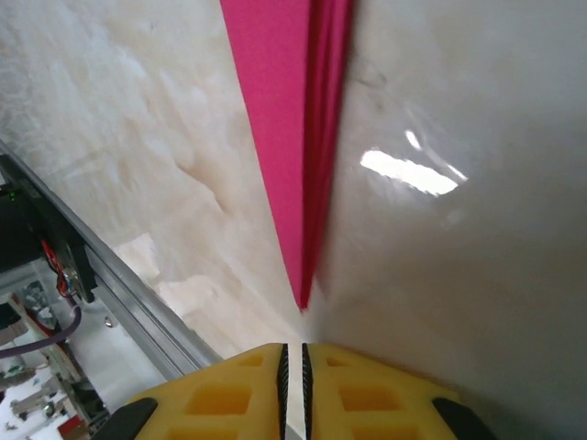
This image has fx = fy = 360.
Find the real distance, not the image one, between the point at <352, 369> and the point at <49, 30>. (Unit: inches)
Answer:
6.8
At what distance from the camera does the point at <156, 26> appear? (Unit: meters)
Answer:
0.092
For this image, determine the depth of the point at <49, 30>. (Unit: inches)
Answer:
5.8
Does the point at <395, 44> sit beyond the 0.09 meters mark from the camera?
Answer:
No.
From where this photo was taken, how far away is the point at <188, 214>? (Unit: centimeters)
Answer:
12.1
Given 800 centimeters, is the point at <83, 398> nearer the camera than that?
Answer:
Yes.
